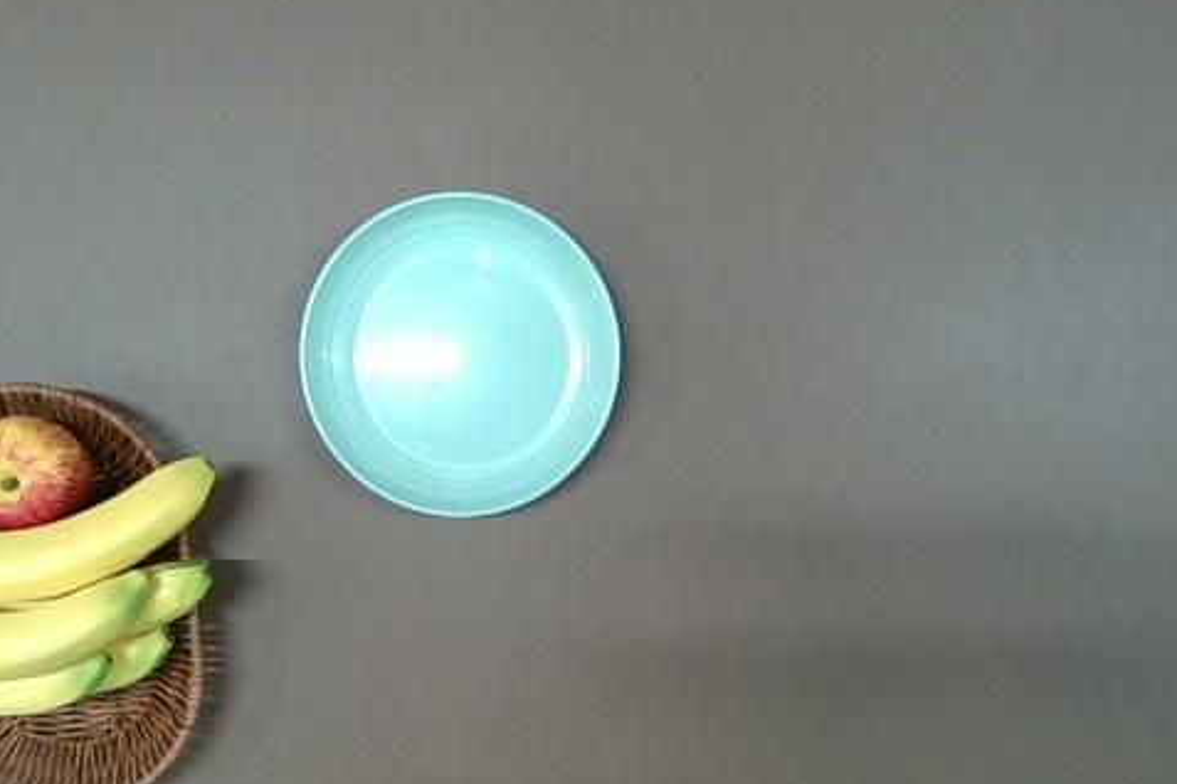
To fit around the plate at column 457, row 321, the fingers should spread 19.8 centimetres.
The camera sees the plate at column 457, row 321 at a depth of 60.7 centimetres.
